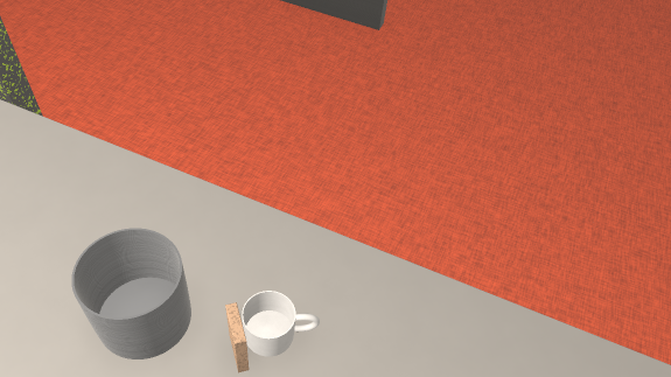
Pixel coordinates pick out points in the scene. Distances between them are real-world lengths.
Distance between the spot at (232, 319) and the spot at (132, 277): 22.9 cm
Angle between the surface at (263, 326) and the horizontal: 0°
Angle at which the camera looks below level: 49°
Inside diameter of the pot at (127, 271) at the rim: 14.3 cm
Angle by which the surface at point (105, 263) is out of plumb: 0°
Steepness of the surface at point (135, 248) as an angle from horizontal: 90°
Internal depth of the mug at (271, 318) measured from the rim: 5.6 cm
